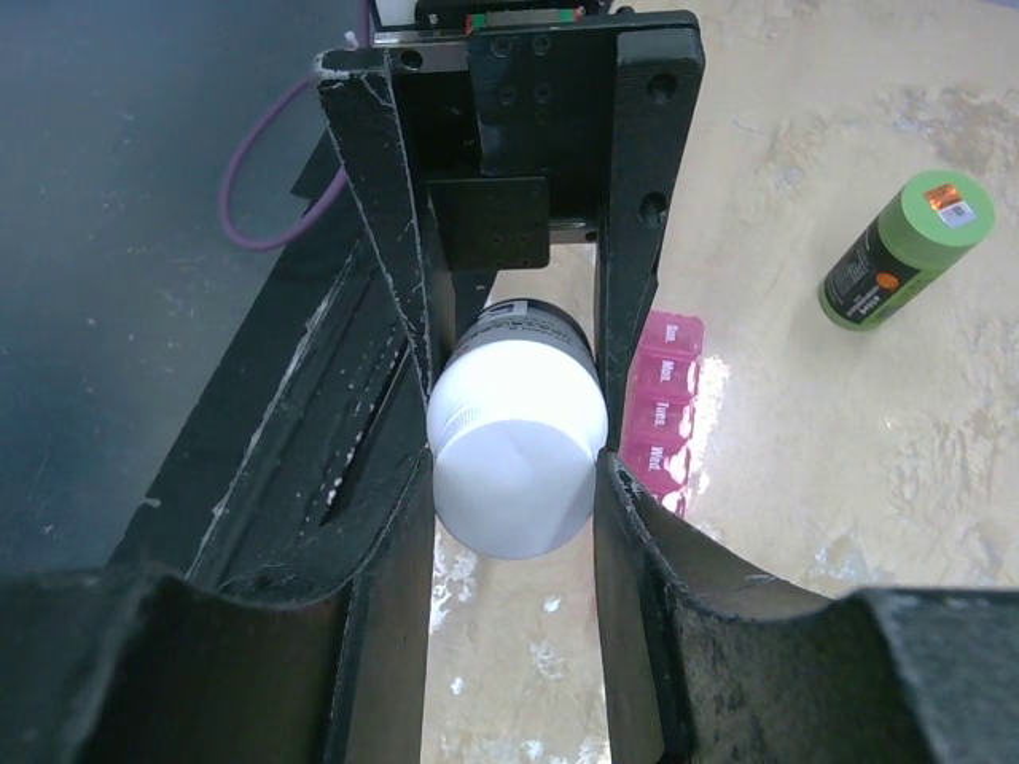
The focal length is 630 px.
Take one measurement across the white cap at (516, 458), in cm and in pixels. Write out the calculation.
True size ~ 5.5 cm
Edge pixels: (516, 341), (516, 557)
Size in the image = 557 - 341 = 216 px
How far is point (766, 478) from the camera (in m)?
0.391
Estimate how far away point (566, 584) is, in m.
0.373
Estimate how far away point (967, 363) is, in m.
0.415
